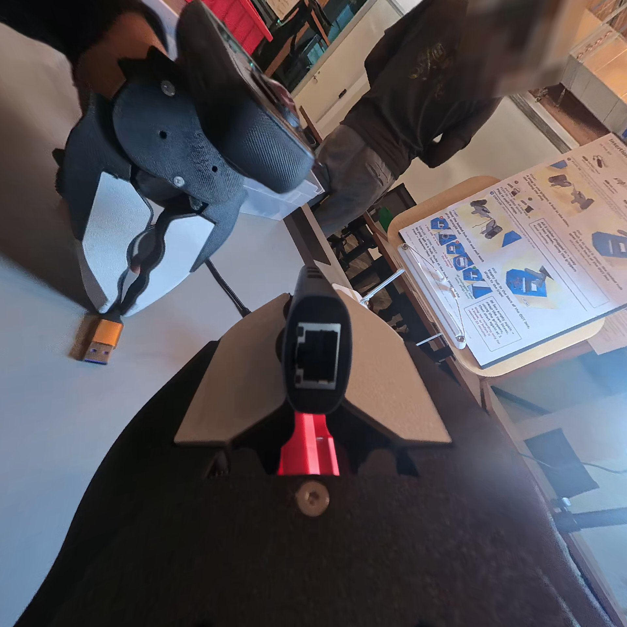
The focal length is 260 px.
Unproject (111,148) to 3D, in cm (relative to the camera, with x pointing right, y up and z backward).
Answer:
(-10.2, 8.3, -13.3)

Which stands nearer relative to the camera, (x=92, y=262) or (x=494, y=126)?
(x=92, y=262)

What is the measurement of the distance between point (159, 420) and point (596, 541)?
559.5cm

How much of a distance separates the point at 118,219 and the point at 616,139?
0.803 m

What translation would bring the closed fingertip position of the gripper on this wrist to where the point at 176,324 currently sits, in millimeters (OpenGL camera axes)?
(-116, -17, -80)

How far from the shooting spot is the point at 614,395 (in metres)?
2.750

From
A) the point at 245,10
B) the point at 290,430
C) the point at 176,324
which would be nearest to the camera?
the point at 290,430

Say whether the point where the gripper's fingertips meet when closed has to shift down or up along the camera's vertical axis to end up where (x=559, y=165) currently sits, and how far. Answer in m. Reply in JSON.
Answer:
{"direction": "up", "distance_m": 0.268}

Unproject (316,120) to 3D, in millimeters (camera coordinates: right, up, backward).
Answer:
(62, 3514, -4777)

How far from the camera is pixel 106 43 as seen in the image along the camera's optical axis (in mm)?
139

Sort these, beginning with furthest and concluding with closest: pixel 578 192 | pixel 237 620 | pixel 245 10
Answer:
pixel 245 10, pixel 578 192, pixel 237 620

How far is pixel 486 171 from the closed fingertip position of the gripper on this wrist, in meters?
5.081

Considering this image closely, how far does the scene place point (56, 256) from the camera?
0.178 m

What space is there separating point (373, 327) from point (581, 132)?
205.25 inches

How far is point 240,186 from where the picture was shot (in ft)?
0.579

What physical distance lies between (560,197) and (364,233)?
1936 mm

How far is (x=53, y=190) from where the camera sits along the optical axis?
0.199 meters

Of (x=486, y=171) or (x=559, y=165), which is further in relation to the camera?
(x=486, y=171)

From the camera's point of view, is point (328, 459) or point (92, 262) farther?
point (328, 459)

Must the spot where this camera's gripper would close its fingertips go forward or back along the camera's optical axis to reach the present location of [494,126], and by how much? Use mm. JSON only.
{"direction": "forward", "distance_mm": 3765}

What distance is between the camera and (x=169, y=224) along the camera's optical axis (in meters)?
0.167

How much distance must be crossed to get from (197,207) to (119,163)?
0.044 m

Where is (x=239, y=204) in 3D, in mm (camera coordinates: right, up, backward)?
(-53, 77, -186)

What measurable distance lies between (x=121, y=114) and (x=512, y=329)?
536 millimetres

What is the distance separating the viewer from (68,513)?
0.126 m

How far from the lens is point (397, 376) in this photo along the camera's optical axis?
0.263 feet

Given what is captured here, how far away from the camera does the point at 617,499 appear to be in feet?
9.475
